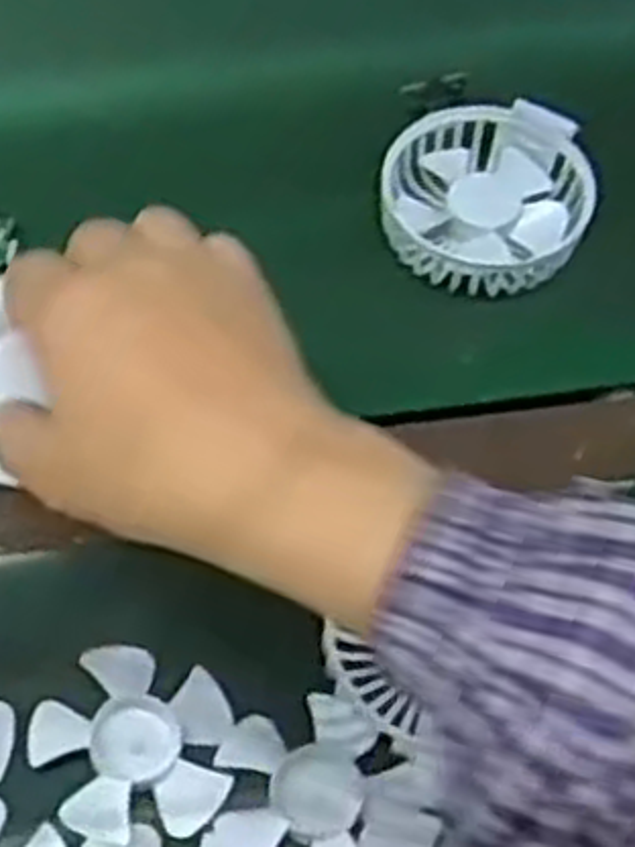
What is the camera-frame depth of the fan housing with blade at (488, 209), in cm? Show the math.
Opposite edges: (378, 197), (598, 197)
Physical size across the view ≈ 9.7 cm
Apparent size = 598 - 378 = 220 px
Focal length ≈ 1410 px
Distance = focal length · physical size / apparent size = 1410 · 9.7 / 220 = 62.2 cm
